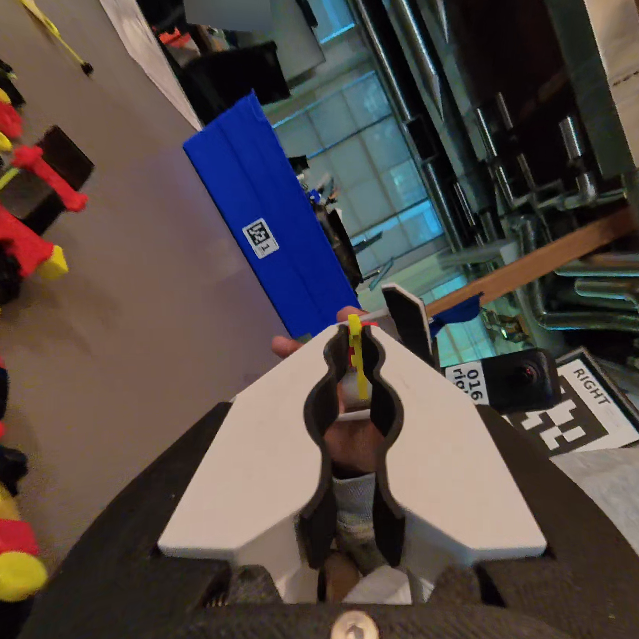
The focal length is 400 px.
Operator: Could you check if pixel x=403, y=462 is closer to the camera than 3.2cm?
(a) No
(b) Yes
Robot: (a) No
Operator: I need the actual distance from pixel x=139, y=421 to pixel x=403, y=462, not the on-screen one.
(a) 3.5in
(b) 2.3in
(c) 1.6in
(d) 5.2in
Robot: (d) 5.2in
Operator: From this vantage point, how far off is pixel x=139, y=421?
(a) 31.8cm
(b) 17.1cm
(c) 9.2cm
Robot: (b) 17.1cm
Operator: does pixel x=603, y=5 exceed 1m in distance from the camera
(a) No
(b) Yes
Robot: (b) Yes
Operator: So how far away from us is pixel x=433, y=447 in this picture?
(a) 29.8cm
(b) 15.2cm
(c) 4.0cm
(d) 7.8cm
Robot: (d) 7.8cm
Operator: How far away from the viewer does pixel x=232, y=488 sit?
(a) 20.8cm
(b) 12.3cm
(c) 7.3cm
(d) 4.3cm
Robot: (c) 7.3cm
